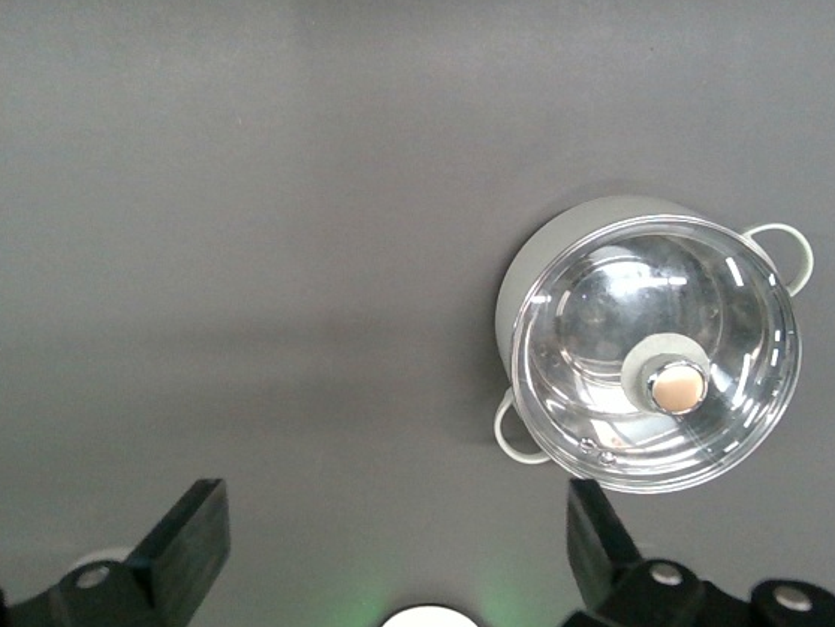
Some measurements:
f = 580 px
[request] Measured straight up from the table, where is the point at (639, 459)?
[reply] 5.5 in
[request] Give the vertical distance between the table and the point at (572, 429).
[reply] 5.1 in
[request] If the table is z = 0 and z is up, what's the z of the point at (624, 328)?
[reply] 1.6 in
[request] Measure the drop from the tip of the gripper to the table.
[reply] 17.9 in
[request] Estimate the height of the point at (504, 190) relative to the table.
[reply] 0.0 in
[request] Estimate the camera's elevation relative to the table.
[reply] 23.5 in
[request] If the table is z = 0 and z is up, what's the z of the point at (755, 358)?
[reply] 4.1 in
